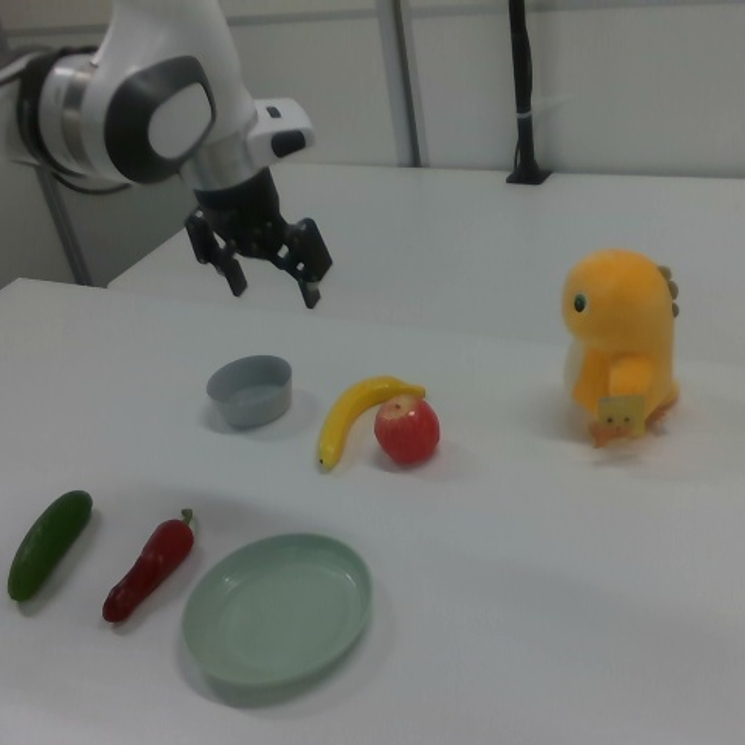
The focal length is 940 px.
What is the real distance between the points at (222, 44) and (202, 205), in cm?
15.9
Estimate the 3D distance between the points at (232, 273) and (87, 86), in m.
0.30
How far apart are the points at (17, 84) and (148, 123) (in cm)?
12.6
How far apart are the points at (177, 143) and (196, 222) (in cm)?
20.5
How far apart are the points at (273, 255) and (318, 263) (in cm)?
4.5
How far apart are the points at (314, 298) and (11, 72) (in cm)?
35.0
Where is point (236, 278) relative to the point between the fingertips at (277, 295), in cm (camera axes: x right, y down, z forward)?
-4.4, -1.9, 0.3
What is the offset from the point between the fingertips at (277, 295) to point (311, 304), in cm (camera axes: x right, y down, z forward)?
3.9, 1.2, -3.0
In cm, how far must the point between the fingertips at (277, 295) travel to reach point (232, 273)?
5.3
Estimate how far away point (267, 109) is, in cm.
87.4
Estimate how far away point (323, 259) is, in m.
0.94
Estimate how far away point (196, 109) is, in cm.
76.4
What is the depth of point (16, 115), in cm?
76.3
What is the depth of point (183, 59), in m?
0.76
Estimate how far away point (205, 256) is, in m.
0.99
